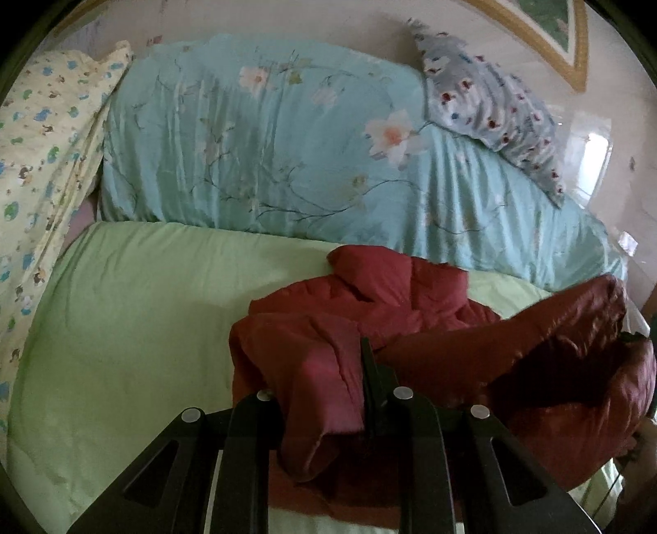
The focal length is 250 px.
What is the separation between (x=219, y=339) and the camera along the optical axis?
1.031ft

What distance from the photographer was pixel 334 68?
1.058ft

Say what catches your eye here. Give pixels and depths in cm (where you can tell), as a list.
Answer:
- yellow patterned quilt (45,144)
- grey flowered pillow (484,103): 36.0 cm
- dark red padded jacket (410,303)
- rolled teal floral duvet (267,135): 36.5 cm

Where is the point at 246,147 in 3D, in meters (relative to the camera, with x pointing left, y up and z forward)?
(0.137, 0.210, 0.373)

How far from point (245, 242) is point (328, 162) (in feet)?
0.674

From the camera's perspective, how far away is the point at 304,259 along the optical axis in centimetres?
45.2

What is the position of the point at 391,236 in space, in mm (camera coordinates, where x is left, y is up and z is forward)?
(-124, 75, 501)

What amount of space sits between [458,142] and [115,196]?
27.96 inches

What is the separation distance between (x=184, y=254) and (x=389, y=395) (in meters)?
0.427

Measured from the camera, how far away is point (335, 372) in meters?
0.093

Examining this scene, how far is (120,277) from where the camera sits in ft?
1.050

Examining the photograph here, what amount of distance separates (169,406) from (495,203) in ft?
2.273

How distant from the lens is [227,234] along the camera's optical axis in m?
0.454

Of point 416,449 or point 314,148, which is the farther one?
point 314,148

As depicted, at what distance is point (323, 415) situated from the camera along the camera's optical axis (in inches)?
2.86

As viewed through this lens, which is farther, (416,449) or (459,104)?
(459,104)

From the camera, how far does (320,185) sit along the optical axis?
42.2 cm

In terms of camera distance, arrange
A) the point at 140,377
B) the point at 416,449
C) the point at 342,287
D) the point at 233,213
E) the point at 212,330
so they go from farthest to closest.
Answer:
the point at 233,213, the point at 342,287, the point at 212,330, the point at 140,377, the point at 416,449
